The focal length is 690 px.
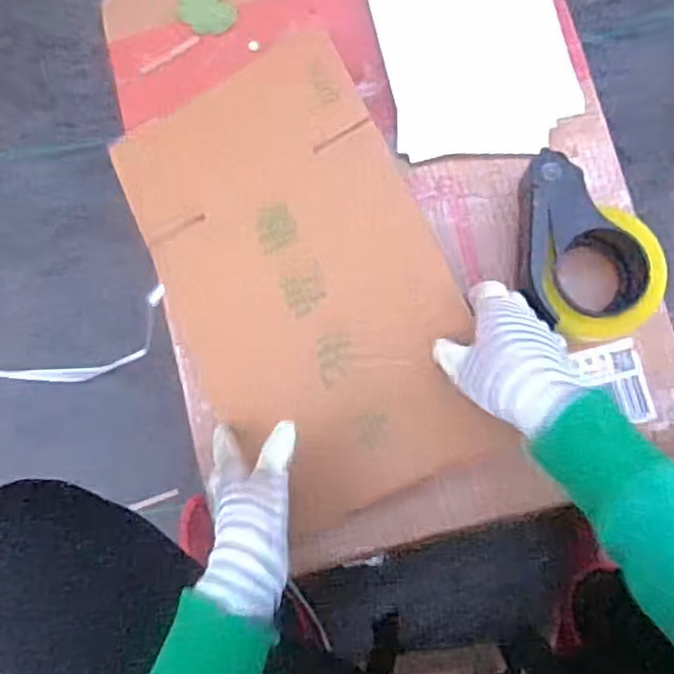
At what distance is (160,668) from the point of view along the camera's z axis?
421 millimetres

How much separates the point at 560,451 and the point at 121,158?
0.474 meters

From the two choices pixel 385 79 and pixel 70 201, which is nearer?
pixel 385 79

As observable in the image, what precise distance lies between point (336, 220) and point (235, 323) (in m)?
0.129

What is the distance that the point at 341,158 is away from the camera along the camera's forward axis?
598mm

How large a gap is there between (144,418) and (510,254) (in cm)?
49.2

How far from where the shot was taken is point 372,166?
591 millimetres

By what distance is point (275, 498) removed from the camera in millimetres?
467

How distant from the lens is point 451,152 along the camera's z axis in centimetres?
66.2

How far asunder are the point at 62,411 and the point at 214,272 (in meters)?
0.367

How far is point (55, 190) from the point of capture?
3.225 feet

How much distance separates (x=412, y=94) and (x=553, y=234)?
0.643 ft

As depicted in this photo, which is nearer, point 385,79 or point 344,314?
point 344,314

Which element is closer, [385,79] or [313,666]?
[385,79]

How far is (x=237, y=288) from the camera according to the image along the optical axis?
24.52 inches

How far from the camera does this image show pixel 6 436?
0.875 metres

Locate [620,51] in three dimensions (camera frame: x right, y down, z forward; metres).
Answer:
(0.381, -0.384, 0.930)

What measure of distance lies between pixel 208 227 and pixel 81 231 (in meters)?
0.430

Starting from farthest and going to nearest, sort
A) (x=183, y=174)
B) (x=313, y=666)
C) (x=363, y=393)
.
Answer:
(x=313, y=666)
(x=183, y=174)
(x=363, y=393)

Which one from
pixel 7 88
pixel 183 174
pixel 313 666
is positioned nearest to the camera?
pixel 183 174

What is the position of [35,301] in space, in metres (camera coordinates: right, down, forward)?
(-0.424, -0.049, 0.973)

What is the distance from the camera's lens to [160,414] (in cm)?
86.1

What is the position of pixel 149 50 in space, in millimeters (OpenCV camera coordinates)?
(-187, -286, 691)
